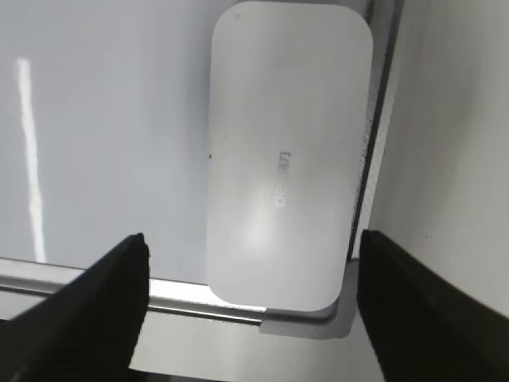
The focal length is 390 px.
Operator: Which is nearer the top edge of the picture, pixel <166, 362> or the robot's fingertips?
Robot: The robot's fingertips are closer to the top edge than pixel <166, 362>.
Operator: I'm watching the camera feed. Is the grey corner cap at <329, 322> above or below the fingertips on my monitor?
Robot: The grey corner cap at <329, 322> appears below the fingertips in the image.
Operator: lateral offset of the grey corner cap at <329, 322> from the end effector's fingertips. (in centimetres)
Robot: Should be 4.1 centimetres to the right.
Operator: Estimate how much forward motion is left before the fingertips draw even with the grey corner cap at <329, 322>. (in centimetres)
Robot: Looks like 5.3 centimetres.
